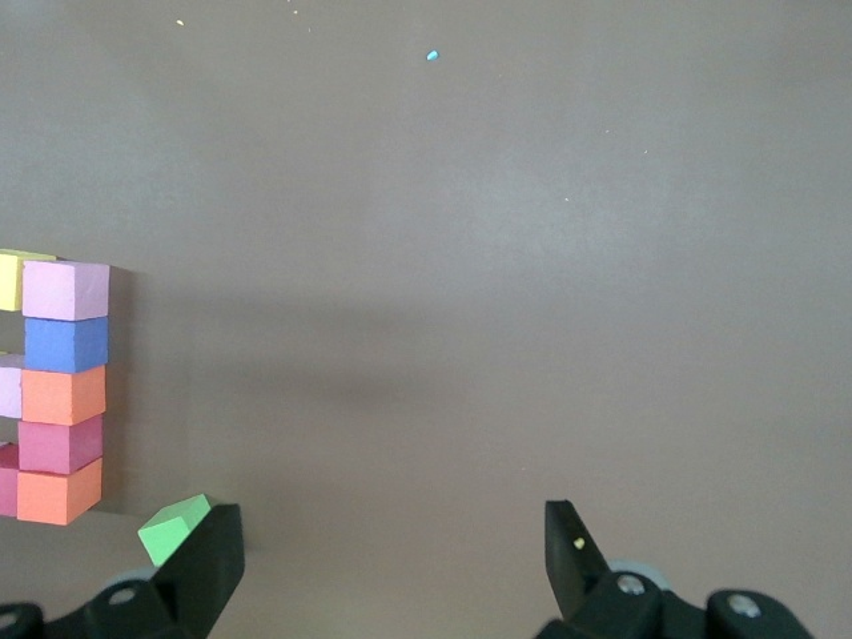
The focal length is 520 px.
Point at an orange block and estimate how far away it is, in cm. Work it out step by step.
Position in the image: (57, 398)
Opposite edges: (62, 374), (65, 425)
Span in the image = sqrt((65 - 62)**2 + (425 - 374)**2) = 51 px
True span ~ 6.0 cm
Depth = focal length * true span / span in the image = 520 * 6.0 / 51 = 61.2 cm
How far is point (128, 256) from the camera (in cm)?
61.9
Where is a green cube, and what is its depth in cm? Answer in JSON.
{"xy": [169, 526], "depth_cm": 59.6}
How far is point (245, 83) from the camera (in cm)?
58.6
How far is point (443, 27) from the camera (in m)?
0.57
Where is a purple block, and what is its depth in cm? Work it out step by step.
Position in the image: (9, 362)
Opposite edges: (11, 354), (11, 417)
Span in the image = 417 - 354 = 63 px
True span ~ 7.6 cm
Depth = focal length * true span / span in the image = 520 * 7.6 / 63 = 62.7 cm
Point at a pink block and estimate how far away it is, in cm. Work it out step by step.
Position in the image: (57, 449)
Opposite edges: (59, 425), (63, 474)
Span in the image = sqrt((63 - 59)**2 + (474 - 425)**2) = 49 px
True span ~ 5.8 cm
Depth = focal length * true span / span in the image = 520 * 5.8 / 49 = 61.6 cm
